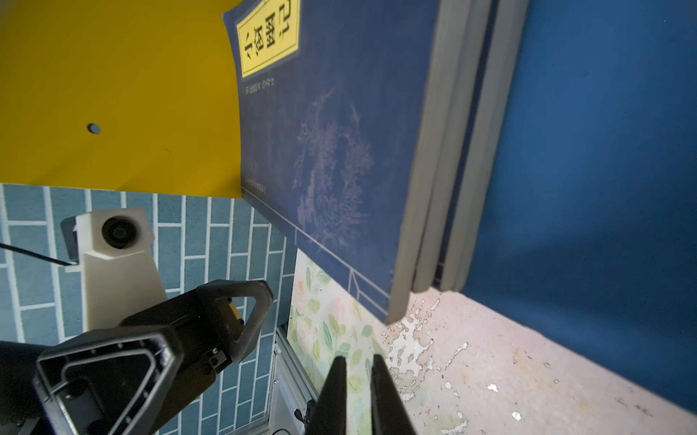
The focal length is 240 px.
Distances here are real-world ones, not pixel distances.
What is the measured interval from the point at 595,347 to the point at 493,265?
0.105 ft

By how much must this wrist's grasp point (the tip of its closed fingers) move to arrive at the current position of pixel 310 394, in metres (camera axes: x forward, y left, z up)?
(0.395, 0.084, -0.260)

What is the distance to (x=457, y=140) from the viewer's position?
7.5 centimetres

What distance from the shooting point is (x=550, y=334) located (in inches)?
2.97

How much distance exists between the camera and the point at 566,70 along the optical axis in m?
0.072

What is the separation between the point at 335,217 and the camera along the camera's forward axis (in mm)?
97

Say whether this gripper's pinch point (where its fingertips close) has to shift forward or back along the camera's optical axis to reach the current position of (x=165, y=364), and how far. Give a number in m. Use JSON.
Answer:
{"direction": "forward", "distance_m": 0.019}

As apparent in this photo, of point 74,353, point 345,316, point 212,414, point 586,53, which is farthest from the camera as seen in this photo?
point 212,414

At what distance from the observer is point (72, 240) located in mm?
149

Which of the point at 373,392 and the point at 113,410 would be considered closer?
the point at 373,392

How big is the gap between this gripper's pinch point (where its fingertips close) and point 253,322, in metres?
0.107

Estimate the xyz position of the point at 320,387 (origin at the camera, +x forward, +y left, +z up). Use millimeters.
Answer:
(466, 63, -284)

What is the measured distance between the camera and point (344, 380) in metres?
0.082

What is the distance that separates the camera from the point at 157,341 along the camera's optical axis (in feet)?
0.374

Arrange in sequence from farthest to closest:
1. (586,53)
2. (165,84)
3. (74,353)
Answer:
(165,84) > (74,353) > (586,53)

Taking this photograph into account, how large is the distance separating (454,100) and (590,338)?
2.86 inches

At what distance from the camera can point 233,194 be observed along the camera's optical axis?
0.681ft

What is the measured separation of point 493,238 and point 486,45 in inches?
2.23

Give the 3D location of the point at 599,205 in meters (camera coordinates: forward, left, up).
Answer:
(0.066, -0.066, 0.006)

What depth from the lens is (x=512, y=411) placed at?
0.689ft

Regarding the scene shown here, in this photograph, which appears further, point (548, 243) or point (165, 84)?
point (165, 84)

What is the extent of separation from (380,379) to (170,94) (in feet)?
0.689

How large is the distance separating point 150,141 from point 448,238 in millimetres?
201

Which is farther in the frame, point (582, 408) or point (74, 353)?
point (582, 408)

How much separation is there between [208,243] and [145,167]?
362mm

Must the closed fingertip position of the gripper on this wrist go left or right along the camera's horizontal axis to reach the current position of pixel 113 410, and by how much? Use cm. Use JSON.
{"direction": "left", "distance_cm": 12.0}

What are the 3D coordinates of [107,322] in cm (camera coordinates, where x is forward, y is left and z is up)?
(15.7, 15.7, -5.7)
